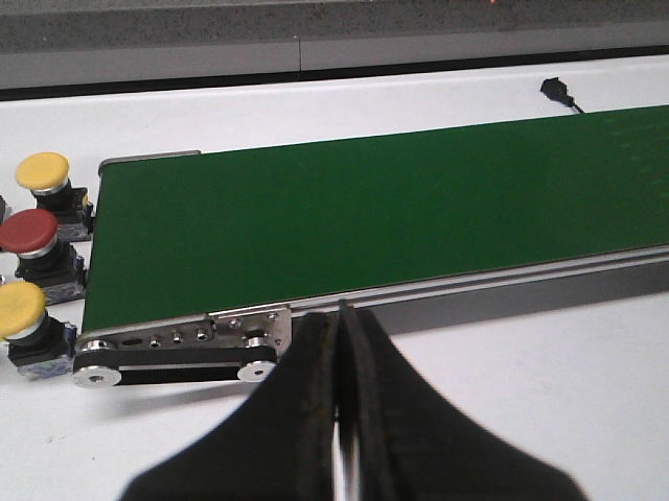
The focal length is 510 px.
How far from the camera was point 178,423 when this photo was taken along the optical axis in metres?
0.353

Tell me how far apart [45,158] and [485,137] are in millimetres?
358

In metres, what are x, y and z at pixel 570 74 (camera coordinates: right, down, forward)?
(0.286, -0.186, 0.629)

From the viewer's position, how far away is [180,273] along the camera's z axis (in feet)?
1.131

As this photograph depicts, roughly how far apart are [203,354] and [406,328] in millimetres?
159

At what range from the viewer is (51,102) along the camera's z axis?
22.09 inches

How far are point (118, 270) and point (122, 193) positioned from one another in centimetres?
7.2

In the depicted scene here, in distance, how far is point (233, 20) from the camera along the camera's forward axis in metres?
0.530

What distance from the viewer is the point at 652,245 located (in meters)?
0.377

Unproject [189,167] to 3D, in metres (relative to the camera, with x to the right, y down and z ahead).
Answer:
(-0.116, -0.048, 0.409)

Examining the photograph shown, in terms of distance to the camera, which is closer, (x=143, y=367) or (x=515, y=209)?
(x=143, y=367)

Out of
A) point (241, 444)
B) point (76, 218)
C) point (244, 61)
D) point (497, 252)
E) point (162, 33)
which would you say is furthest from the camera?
point (244, 61)

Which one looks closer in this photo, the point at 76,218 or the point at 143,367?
the point at 143,367

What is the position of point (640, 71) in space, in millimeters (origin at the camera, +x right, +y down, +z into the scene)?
(377, -193, 639)

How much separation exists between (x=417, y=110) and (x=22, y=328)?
43.2 centimetres

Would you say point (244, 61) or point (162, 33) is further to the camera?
point (244, 61)

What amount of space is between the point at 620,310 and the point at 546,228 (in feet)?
0.359

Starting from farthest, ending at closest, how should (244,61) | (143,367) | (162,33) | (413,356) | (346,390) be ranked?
(244,61), (162,33), (413,356), (143,367), (346,390)

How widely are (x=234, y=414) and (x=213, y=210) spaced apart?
31.9 cm

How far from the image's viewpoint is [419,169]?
417 mm

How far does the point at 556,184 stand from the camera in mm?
412

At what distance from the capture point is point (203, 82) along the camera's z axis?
23.58 inches

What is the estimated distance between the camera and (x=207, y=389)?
0.368 meters
